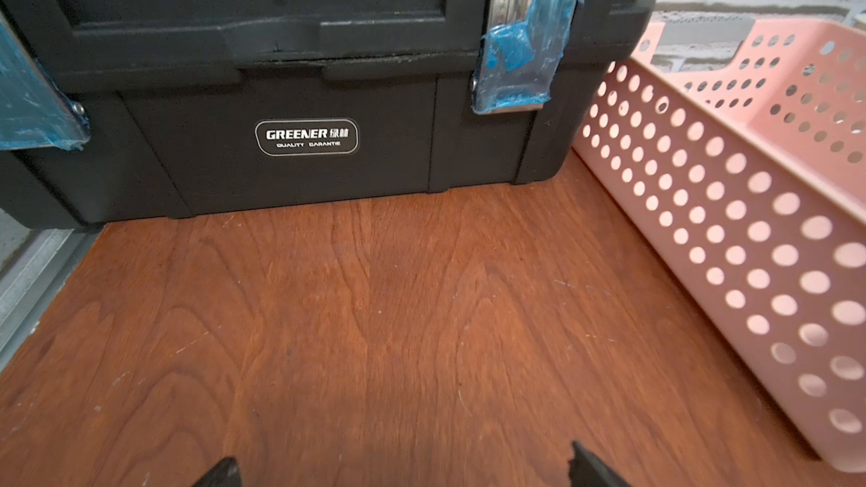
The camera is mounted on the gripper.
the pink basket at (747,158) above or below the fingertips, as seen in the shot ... above
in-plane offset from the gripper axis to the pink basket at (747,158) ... right: 0.16 meters, then up: 0.06 meters
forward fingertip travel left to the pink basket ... 0.10 meters
